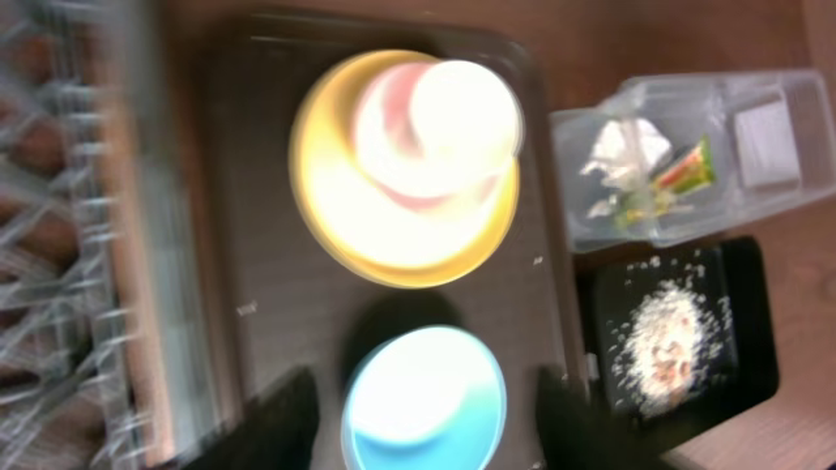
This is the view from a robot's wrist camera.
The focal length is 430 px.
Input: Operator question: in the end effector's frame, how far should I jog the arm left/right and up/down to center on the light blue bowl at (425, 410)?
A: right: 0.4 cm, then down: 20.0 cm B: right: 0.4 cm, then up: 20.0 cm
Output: A
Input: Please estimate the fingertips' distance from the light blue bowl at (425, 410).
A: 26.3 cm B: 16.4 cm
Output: A
